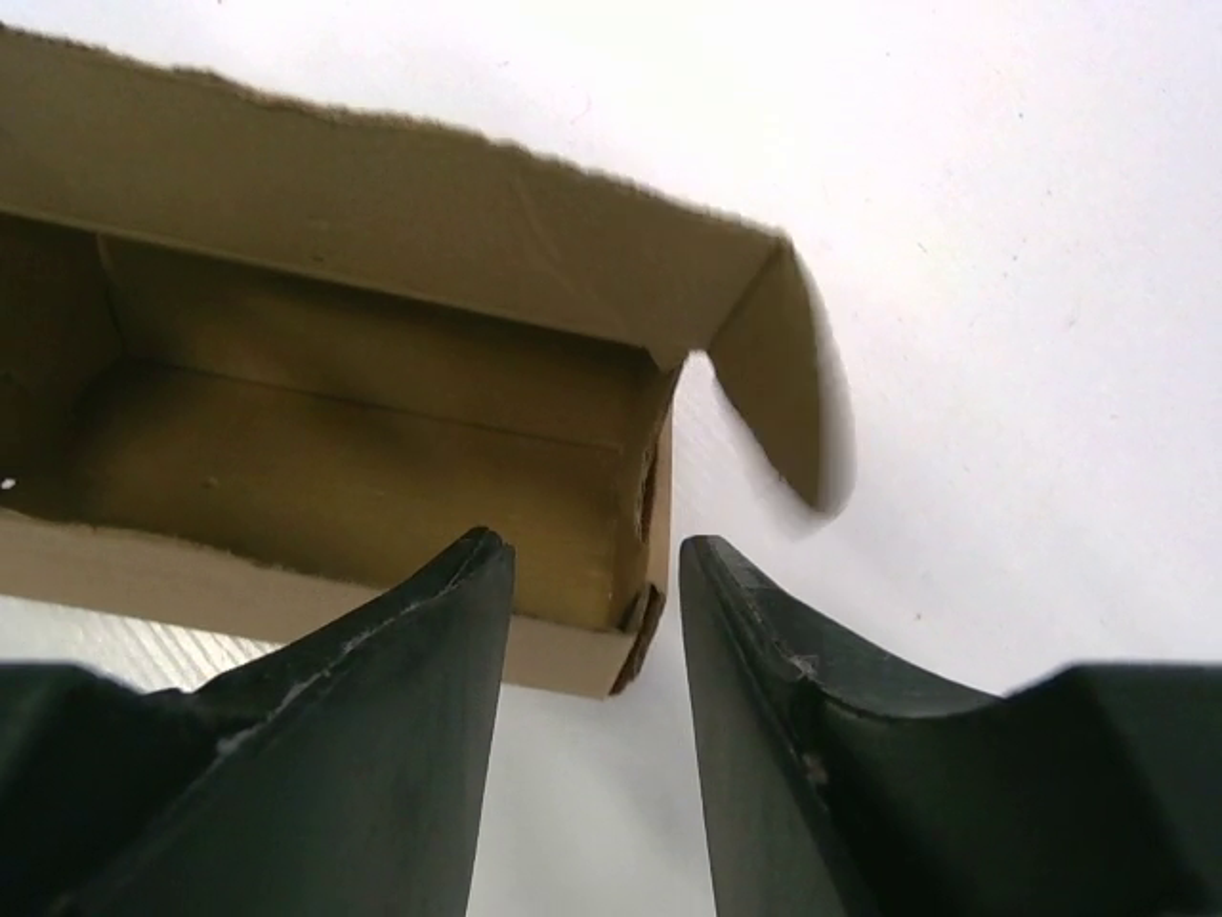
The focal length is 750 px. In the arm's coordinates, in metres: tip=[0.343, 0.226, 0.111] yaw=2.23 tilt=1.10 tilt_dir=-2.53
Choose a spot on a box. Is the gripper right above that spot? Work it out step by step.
Box: at (316, 342)
Where the gripper would land: (568, 577)
Offset right in the image ~ -0.081 m
Offset up in the image ~ 0.070 m
Image right, in the arm's axes = (cos(yaw), sin(yaw)) = (cos(2.23), sin(2.23)) = (-0.612, 0.790)
Image up, in the arm's axes = (-sin(yaw), cos(yaw)) = (-0.790, -0.612)
Move = offset right * image right + offset up * image up = -0.081 * (-0.612, 0.790) + 0.070 * (-0.790, -0.612) = (-0.006, -0.107) m
New position = tip + move = (0.343, 0.226) + (-0.006, -0.107) = (0.337, 0.119) m
Distance to move = sqrt((-0.006)**2 + (-0.107)**2) = 0.107 m
Lined up (within 0.02 m)? 0.107 >= 0.02, so no
